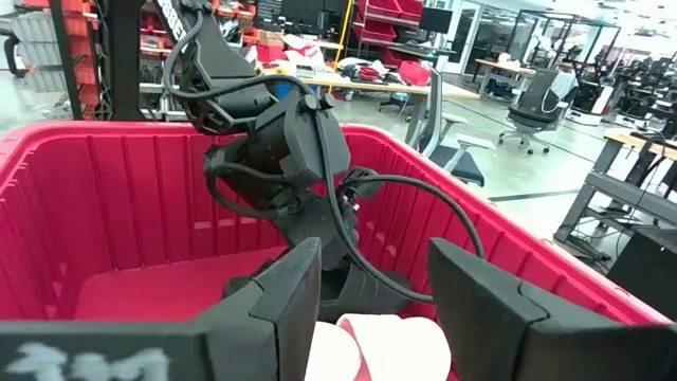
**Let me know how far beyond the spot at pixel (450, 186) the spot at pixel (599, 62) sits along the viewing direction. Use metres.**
4.45m

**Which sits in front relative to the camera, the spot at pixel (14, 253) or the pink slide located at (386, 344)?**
the spot at pixel (14, 253)

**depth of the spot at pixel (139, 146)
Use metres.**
0.39m

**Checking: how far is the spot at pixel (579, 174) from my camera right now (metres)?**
3.64m

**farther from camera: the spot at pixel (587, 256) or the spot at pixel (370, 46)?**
the spot at pixel (370, 46)

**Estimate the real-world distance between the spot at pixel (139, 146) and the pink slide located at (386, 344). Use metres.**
0.35m

